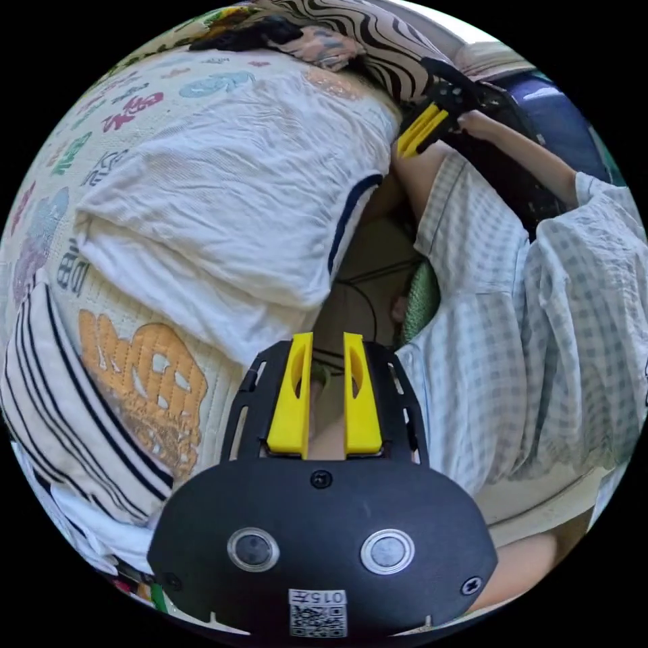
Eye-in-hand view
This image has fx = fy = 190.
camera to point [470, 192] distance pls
approx. 21.3 cm
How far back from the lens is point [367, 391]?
approx. 8.1 cm
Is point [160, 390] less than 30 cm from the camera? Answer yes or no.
yes
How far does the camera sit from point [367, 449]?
approx. 6.0 cm
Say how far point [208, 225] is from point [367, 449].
approx. 19.9 cm
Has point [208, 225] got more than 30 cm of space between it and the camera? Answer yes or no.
no
